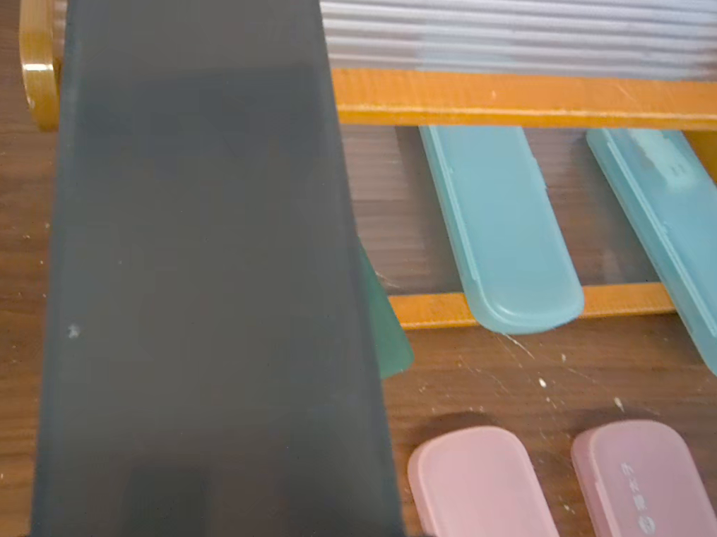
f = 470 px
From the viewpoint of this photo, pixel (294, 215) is 106 millimetres away.
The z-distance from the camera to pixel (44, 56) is 139 millimetres.
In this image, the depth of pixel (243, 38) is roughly 123 millimetres.
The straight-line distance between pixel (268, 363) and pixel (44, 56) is 129 millimetres.
